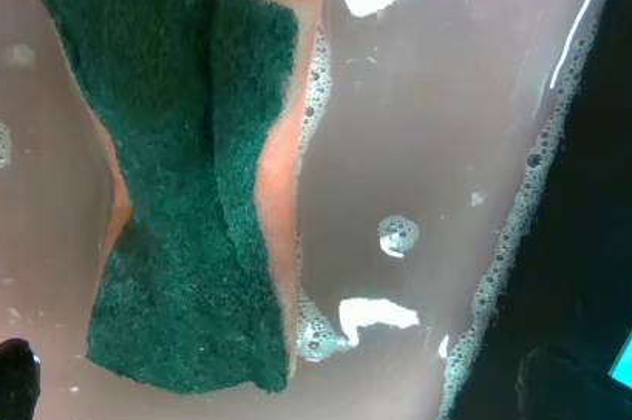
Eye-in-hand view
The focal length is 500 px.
The green-topped sponge at (192, 173) is positioned to the gripper's left.
Viewed through the wrist-mounted camera, the green-topped sponge at (192, 173) is displaced vertically from the gripper's boresight by 0.033 m up.
